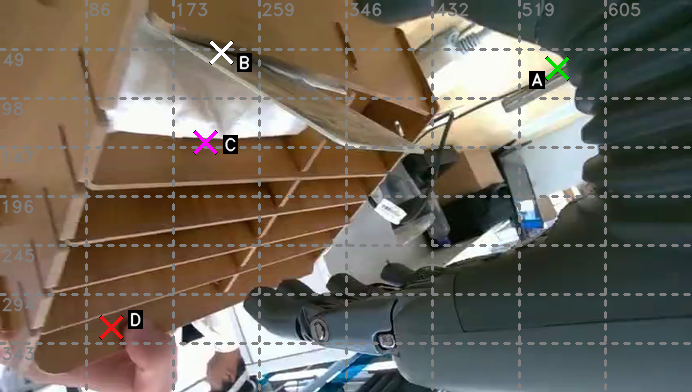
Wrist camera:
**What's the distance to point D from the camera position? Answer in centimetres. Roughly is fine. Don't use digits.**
Sixteen centimetres.

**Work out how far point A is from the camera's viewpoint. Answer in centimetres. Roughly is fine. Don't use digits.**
Fifty-three centimetres.

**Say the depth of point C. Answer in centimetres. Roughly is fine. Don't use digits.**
Thirteen centimetres.

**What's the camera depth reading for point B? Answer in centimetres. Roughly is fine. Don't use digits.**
Nine centimetres.

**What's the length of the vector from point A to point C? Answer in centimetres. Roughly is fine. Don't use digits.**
Fifty-eight centimetres.

